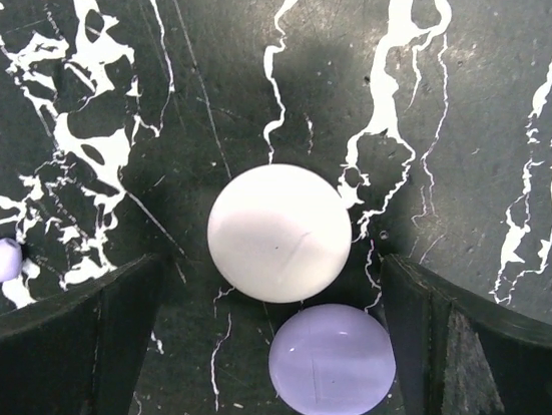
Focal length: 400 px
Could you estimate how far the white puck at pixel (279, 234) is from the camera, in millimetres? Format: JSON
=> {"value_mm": 132}
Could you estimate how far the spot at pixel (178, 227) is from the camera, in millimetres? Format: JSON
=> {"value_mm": 152}
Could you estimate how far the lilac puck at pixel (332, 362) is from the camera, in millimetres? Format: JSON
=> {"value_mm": 143}
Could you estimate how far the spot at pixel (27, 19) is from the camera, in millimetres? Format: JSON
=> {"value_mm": 133}
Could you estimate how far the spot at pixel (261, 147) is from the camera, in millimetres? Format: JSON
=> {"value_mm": 140}
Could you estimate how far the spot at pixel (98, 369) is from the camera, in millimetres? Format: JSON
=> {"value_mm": 97}
